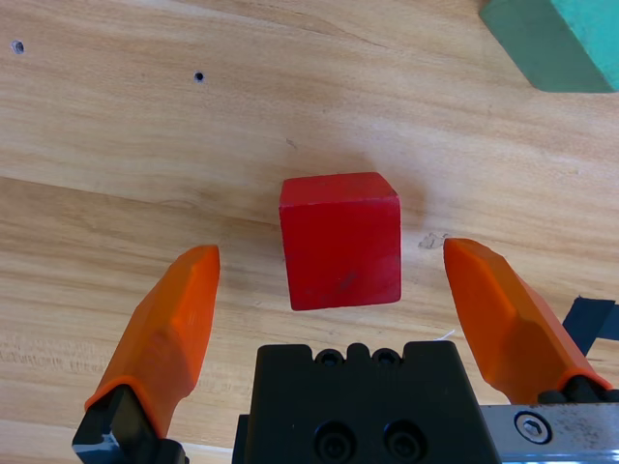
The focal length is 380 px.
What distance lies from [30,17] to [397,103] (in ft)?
0.460

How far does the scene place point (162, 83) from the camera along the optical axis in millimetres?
147

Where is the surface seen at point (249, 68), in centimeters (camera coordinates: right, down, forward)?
(-2.3, -6.4, 14.5)

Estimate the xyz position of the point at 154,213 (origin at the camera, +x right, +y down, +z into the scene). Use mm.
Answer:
(-67, -10, 166)

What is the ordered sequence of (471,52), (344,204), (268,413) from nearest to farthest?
(268,413) < (344,204) < (471,52)

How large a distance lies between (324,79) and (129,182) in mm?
92

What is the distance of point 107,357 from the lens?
193 millimetres

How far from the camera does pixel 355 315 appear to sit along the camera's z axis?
0.610 ft

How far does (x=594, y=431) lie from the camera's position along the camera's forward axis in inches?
2.65

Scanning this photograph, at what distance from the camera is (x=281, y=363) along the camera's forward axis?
77 millimetres

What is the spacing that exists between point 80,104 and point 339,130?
103 millimetres

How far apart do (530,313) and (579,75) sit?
8.0cm

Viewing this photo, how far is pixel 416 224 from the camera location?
169 millimetres

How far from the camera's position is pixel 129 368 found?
0.266 feet

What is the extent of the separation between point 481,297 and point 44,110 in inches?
6.89

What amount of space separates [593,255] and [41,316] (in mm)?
266

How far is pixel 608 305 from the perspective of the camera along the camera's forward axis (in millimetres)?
186

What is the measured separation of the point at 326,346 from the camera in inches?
7.57

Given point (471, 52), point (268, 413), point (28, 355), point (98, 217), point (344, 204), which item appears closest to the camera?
point (268, 413)

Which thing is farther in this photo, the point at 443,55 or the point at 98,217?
the point at 98,217

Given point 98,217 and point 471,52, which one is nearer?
point 471,52

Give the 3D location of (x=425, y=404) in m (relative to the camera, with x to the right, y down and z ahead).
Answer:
(0.021, 0.030, 0.068)

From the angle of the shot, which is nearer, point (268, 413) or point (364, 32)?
point (268, 413)
